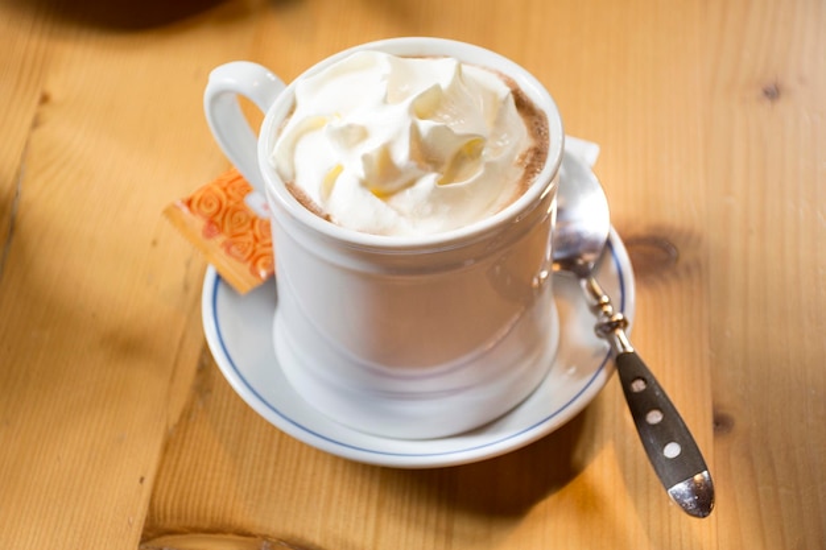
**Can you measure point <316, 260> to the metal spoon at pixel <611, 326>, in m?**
0.105 m

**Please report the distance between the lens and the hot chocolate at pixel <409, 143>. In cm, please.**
40.4 cm

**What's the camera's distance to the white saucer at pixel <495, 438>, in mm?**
441 mm

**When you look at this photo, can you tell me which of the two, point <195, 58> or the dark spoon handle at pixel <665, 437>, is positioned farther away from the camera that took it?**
Point <195, 58>

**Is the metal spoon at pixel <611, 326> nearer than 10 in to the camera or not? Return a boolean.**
False

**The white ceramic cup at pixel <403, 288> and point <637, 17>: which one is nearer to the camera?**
The white ceramic cup at pixel <403, 288>

